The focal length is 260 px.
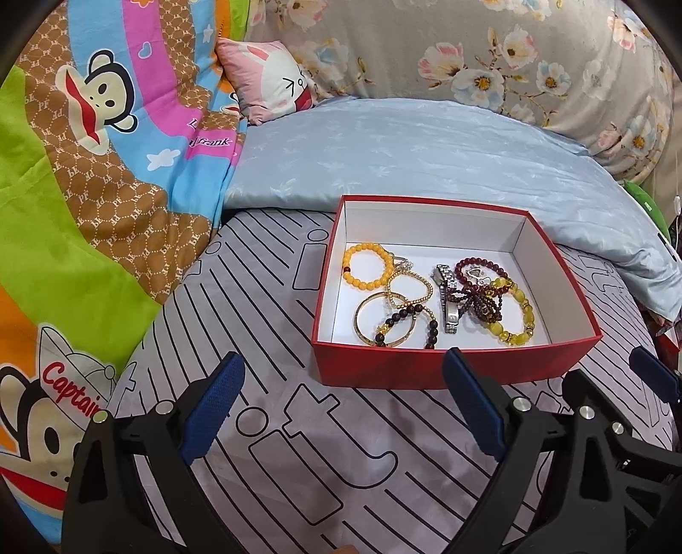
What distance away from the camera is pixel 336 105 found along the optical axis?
794mm

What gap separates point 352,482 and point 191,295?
0.25 meters

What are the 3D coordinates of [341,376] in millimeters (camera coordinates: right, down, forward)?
(0, 70, 174)

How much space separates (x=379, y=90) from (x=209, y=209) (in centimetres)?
88.7

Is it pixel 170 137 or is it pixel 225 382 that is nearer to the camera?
pixel 225 382

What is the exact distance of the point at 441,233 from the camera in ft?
0.95

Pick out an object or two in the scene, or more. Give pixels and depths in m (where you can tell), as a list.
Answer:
- colourful monkey-print blanket (85, 171)
- garnet bead strand (480, 298)
- dark bead bracelet (431, 328)
- yellow bead bracelet (518, 313)
- orange bead bracelet (368, 266)
- folded light-blue quilt (426, 149): 0.466 m

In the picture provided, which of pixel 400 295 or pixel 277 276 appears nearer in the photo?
pixel 400 295

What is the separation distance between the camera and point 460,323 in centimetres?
22.5

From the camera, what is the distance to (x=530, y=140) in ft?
2.05

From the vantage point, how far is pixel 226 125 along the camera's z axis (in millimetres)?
487

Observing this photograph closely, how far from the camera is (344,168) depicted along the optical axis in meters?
0.39

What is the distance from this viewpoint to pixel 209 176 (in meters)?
0.37

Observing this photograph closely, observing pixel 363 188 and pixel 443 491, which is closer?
pixel 443 491

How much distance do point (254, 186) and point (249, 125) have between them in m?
0.50

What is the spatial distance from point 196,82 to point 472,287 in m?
0.76

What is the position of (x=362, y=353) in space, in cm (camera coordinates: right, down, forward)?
(1.2, 4.4, 14.6)

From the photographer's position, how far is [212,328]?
0.23 m
